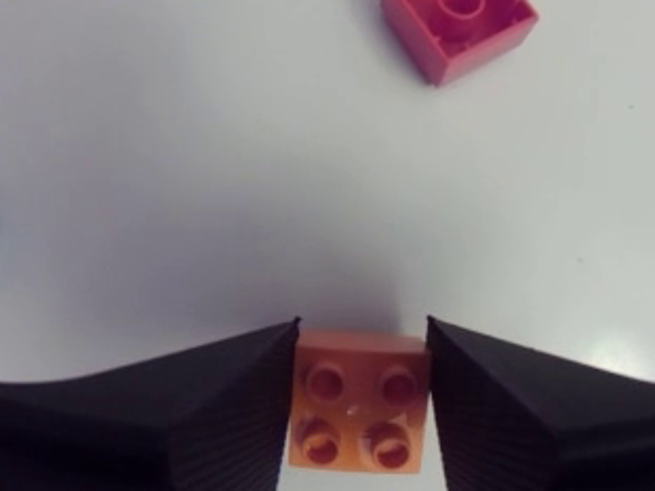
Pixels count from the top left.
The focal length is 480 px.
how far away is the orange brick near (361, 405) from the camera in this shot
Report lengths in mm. Its depth is about 101 mm.
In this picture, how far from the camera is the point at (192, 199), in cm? Depth: 13.7 cm.
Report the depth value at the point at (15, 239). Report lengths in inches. That's 5.6 in.
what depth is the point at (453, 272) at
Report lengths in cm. Its depth is about 13.1 cm.
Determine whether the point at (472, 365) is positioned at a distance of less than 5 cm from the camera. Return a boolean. false
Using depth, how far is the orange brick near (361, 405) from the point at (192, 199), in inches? They're about 3.0 in apart.
